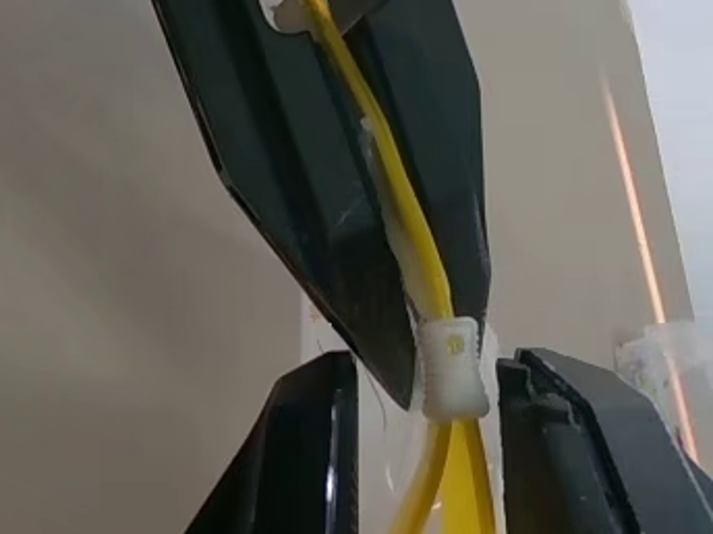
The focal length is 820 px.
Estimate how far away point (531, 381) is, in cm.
8.5
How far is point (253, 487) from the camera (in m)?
0.072
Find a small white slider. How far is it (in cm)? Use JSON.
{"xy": [448, 369], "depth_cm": 9.7}
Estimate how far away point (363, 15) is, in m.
0.106
